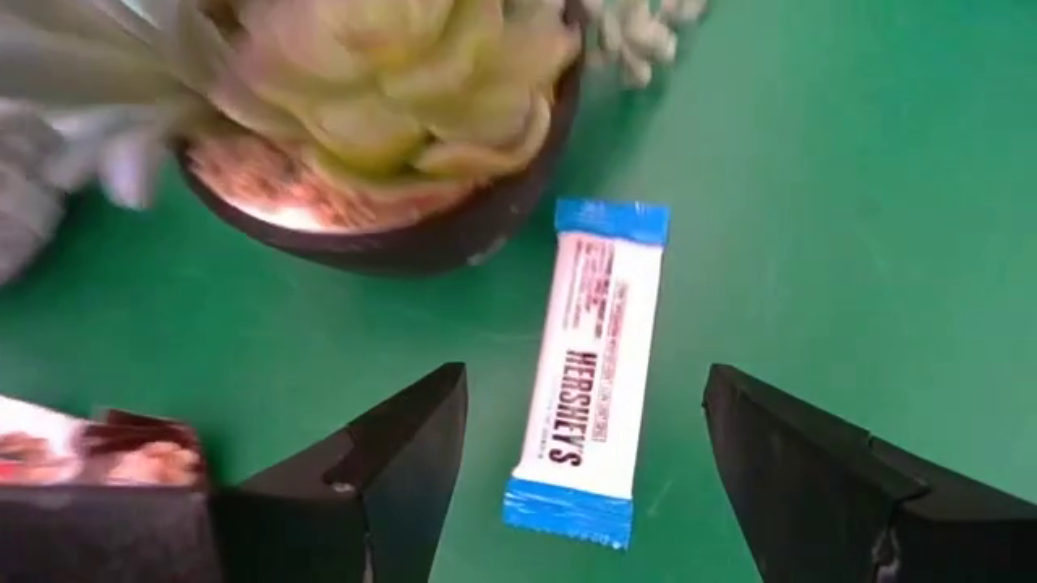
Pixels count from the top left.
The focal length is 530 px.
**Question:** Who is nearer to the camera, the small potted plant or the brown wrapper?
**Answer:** the small potted plant

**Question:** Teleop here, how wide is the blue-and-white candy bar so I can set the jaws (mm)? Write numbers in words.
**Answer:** twenty-nine millimetres

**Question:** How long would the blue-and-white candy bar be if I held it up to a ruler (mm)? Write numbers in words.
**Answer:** ninety-five millimetres

